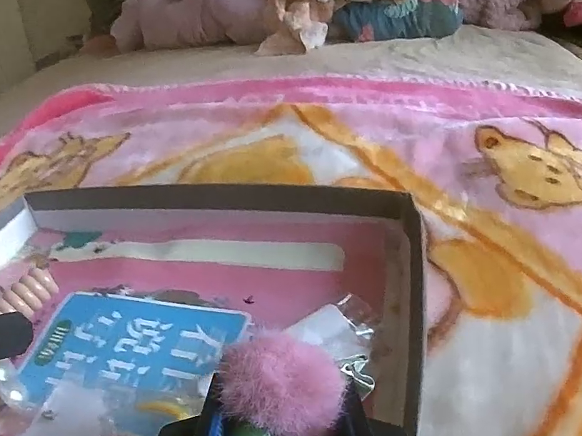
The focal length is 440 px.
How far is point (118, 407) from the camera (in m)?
0.17
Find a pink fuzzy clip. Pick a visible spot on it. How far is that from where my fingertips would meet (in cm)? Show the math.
Where the fingertips would meet: at (284, 400), depth ≈ 12.9 cm
Pink fuzzy clip: at (283, 382), depth ≈ 10.1 cm
Forward = object depth − fingertip depth = 10.1 − 12.9 = -2.8 cm
Right of the fingertips ≈ -0.1 cm
Down from the fingertips ≈ -1.2 cm
Total distance = √(forward² + right² + down²) = √((-2.8)² + (-0.1)² + (-1.2)²) = 3.0 cm
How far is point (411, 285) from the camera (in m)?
0.20
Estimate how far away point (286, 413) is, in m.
0.10
